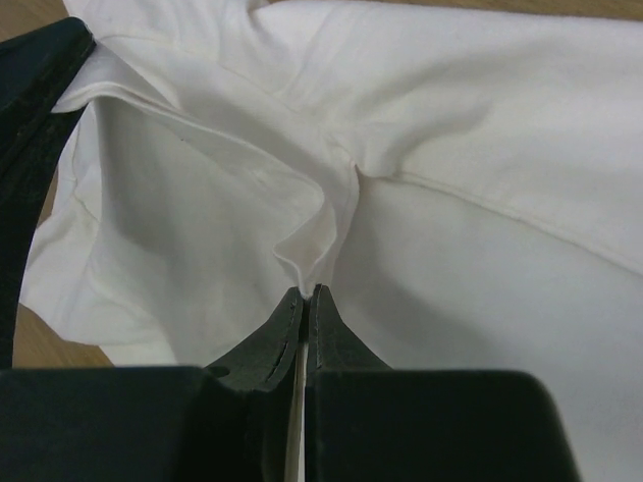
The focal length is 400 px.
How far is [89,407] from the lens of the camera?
0.105 feet

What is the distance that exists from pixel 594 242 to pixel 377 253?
77 millimetres

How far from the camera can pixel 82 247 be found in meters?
0.29

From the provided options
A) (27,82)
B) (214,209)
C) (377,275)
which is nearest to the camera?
(27,82)

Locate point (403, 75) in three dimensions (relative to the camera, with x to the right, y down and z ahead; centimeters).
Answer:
(3.2, -6.4, 15.6)

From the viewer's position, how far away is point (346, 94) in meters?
0.17

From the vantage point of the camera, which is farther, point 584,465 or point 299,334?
point 584,465

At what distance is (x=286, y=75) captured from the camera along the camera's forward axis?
181 millimetres

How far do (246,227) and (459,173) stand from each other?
0.336 ft

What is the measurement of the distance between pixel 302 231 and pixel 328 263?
0.02 meters

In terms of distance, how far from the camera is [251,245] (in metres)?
0.20

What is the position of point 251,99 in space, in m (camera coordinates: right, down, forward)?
(-0.033, -0.067, 0.191)

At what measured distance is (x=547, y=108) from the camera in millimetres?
138

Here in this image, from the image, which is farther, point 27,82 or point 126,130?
point 126,130

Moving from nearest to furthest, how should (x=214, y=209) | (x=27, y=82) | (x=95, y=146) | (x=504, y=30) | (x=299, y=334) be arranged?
(x=299, y=334), (x=27, y=82), (x=504, y=30), (x=214, y=209), (x=95, y=146)

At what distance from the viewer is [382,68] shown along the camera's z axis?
15.9cm

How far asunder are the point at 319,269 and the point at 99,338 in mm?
189

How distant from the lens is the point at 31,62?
125mm

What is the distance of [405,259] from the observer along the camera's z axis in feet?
0.54

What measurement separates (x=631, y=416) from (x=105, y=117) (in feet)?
0.73

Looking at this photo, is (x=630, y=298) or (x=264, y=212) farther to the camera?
(x=264, y=212)

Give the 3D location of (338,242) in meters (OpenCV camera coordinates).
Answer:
(0.007, 0.000, 0.173)

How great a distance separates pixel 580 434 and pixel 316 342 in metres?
0.11
